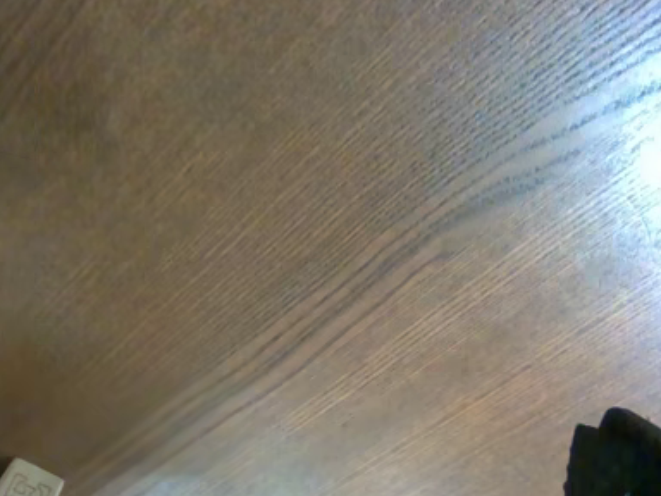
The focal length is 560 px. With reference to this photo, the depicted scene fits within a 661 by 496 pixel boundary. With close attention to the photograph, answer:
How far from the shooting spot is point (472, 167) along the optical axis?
230 millimetres

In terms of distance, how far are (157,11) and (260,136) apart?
59 millimetres

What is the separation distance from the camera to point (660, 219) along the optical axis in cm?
24.7

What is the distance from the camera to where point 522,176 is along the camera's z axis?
0.233 metres

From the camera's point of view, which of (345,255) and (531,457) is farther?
(531,457)

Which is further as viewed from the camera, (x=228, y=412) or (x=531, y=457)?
(x=531, y=457)

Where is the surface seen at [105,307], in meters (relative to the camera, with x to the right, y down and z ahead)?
(-0.103, 0.027, 0.245)

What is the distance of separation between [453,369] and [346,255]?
8.0cm

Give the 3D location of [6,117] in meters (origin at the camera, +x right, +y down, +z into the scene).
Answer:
(-0.128, -0.051, 0.203)

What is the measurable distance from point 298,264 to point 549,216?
0.343ft

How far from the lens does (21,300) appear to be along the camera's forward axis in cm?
24.0

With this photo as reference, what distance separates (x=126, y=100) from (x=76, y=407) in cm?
16.0

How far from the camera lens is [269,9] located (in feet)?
0.644

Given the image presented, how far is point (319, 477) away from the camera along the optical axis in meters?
0.301

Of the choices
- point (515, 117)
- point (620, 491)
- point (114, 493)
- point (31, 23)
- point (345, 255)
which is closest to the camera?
point (620, 491)

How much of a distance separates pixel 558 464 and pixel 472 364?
0.083 metres

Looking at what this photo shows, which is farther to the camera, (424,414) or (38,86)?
(424,414)

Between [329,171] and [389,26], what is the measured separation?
0.189ft

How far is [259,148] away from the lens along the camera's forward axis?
218 millimetres

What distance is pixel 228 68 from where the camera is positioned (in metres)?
0.204

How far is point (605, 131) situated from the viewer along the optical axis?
0.228 m

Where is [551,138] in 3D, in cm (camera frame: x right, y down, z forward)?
(8.4, -4.2, 22.7)

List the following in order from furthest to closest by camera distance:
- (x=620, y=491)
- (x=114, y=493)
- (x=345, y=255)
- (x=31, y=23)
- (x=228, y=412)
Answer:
1. (x=114, y=493)
2. (x=228, y=412)
3. (x=345, y=255)
4. (x=31, y=23)
5. (x=620, y=491)
